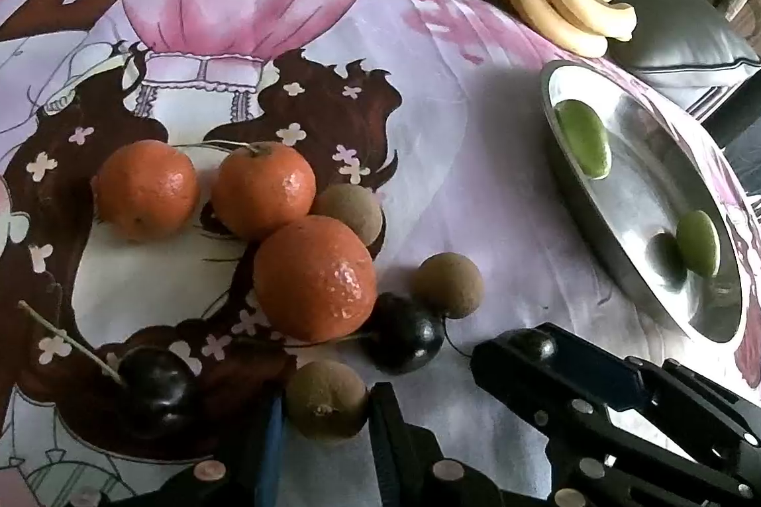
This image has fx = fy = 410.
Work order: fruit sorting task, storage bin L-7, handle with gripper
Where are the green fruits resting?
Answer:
The green fruits are in the oval tray on the right.
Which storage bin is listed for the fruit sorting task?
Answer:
L-7
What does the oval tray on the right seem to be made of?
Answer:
Shiny metal
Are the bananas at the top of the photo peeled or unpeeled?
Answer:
Unpeeled
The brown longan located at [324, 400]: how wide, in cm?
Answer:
From the image, the width of the brown longan located at [324, 400] is estimated at 2.4 centimeters.
